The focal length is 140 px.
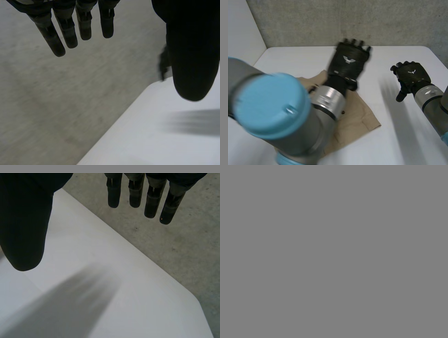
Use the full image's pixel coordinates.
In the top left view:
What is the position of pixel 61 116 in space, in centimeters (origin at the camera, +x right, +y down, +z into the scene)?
(-23.7, 16.9, 65.9)

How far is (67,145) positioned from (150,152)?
42.6 centimetres

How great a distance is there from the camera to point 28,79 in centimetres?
63.5

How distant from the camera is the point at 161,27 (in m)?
1.176

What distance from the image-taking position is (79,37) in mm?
803

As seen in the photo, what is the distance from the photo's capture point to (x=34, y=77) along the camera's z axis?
2.126ft

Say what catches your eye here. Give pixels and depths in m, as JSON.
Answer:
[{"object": "grey concrete wall", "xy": [52, 113], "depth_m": 0.644}]

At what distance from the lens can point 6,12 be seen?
662 millimetres

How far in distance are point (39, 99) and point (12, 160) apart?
258 mm

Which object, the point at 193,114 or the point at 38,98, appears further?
the point at 38,98

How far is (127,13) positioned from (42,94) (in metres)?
0.831

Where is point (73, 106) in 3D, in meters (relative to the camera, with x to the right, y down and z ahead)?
(-0.188, 0.123, 0.697)

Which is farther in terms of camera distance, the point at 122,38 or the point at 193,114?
the point at 122,38

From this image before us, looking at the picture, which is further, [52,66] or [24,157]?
[52,66]

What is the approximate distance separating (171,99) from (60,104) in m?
0.514

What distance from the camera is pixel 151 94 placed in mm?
774

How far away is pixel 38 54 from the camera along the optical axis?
68.2 cm

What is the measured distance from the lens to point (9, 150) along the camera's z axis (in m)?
0.541
